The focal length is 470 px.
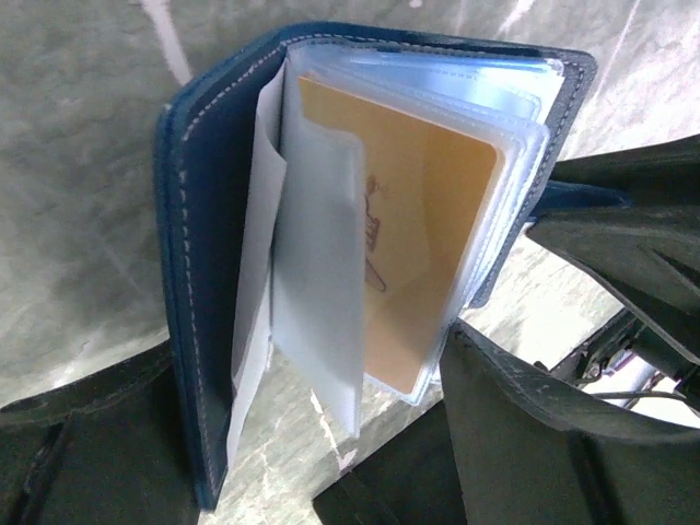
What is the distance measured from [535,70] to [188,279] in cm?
10.0

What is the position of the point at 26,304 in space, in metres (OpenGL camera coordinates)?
(-0.080, -0.010, -0.116)

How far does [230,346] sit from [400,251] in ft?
0.15

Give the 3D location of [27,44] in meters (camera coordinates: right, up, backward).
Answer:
(-0.061, 0.041, -0.089)

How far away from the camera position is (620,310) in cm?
46.8

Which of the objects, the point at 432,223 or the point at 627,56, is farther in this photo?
the point at 627,56

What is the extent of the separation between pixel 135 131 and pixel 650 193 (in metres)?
0.17

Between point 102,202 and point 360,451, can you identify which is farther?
point 360,451

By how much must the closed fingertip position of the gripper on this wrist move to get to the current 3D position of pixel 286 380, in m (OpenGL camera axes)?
(-0.022, -0.031, -0.049)

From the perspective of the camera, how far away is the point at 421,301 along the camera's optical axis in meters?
0.12

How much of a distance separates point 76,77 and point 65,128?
0.01 m

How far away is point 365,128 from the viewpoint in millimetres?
99

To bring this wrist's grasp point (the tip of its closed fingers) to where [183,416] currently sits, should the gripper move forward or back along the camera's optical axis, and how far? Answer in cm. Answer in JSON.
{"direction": "back", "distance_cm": 4.8}

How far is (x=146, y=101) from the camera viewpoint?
107 mm

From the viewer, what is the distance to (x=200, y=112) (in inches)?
3.33

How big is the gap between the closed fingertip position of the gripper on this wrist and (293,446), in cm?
11.4

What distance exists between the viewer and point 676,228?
13.9 cm

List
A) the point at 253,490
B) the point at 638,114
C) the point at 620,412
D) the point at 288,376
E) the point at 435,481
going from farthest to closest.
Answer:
the point at 435,481, the point at 638,114, the point at 253,490, the point at 288,376, the point at 620,412

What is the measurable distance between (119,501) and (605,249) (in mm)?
153

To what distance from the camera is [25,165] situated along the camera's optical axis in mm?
100

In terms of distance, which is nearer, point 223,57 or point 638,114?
point 223,57

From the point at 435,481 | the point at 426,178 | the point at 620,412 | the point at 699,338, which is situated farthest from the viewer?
the point at 435,481

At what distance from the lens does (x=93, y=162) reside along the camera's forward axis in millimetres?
107

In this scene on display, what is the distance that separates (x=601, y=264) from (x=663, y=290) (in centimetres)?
2.2

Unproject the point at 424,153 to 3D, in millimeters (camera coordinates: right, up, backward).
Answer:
(16, 23, -99)

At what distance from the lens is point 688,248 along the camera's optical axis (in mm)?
142

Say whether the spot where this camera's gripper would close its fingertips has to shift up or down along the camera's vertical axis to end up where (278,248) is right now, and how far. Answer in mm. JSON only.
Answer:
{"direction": "up", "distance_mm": 22}
